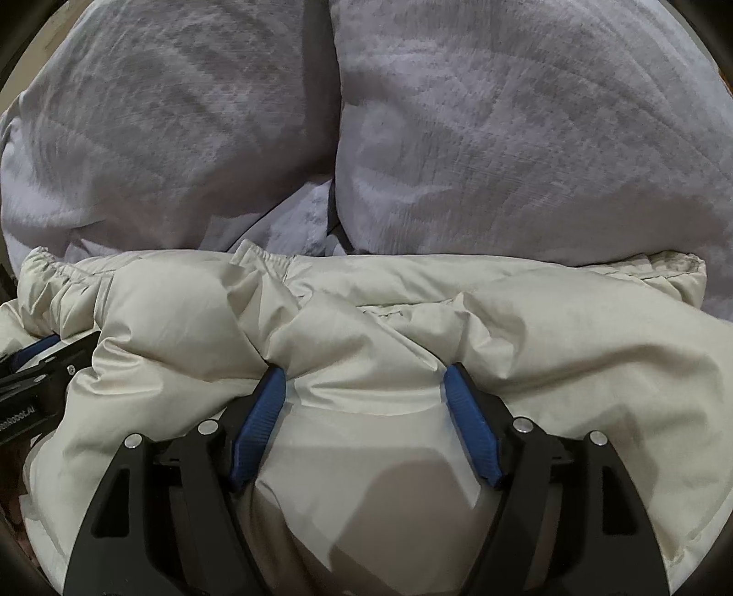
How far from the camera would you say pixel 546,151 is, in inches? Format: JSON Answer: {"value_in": 4.2}
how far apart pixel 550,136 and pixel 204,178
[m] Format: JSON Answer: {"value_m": 0.218}
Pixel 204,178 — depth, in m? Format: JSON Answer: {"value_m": 0.167}
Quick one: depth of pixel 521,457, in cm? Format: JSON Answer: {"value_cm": 6.0}
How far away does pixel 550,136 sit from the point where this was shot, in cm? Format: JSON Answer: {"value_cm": 10.2}
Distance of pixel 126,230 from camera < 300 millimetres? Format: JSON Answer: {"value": true}
